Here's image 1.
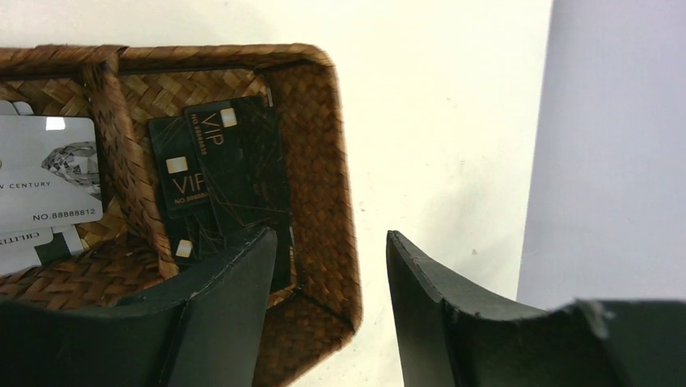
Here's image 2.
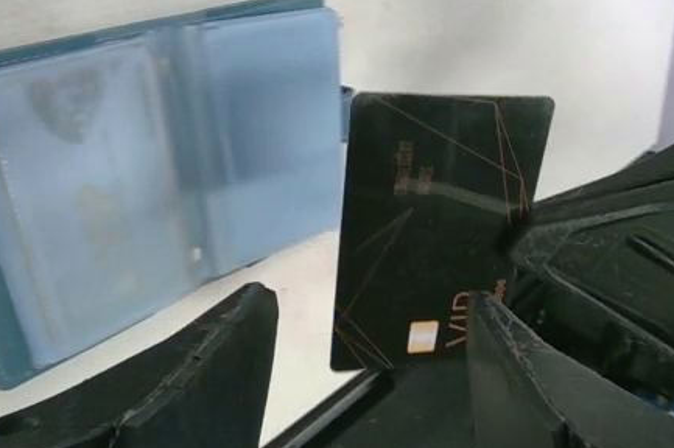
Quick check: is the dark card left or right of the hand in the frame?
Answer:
Right.
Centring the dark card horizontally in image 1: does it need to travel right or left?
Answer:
Right.
